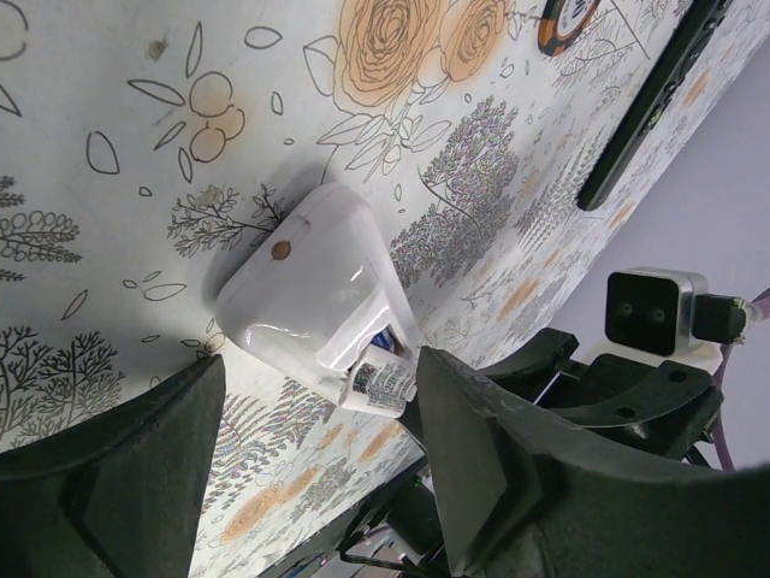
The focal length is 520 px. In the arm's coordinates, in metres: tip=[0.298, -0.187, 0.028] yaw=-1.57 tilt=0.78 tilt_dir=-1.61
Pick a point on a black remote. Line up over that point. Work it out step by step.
Black remote: at (681, 48)
Where the gripper would land: (316, 359)
Offset right in the picture: about 0.309 m
Offset up in the picture: about -0.017 m (as if seen from straight overhead; perspective puts the point's pixel above the landing spot)
Picture right, in the arm's axes = (cos(yaw), sin(yaw)) = (cos(-1.57), sin(-1.57)) = (0.001, -1.000)
Picture up, in the arm's axes = (-sin(yaw), cos(yaw)) = (1.000, 0.001)
Move = offset right * picture right + offset up * picture up = 0.309 * (0.001, -1.000) + (-0.017) * (1.000, 0.001) = (-0.017, -0.309) m
New position = tip + move = (0.298, -0.187) + (-0.017, -0.309) = (0.281, -0.496) m
Length of the move = sqrt((-0.017)^2 + (-0.309)^2) = 0.309 m
Already lined up (within 0.02 m)? 0.309 >= 0.02, so no
